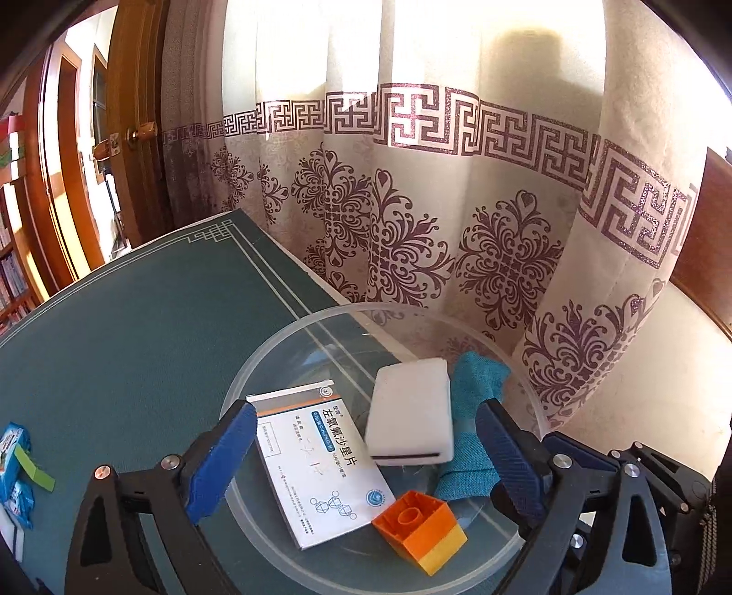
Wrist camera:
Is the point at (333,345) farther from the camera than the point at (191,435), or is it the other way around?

the point at (333,345)

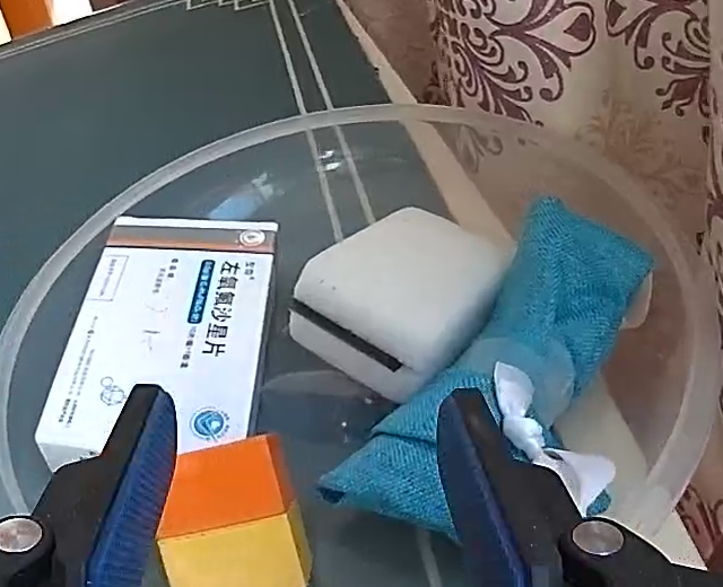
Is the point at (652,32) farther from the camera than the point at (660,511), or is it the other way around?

the point at (652,32)

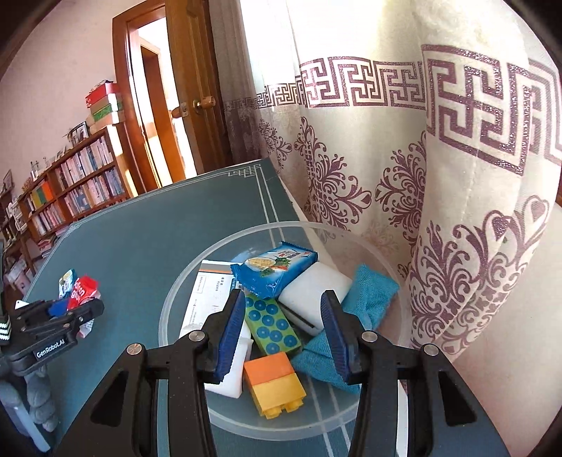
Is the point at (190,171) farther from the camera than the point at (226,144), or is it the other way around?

the point at (190,171)

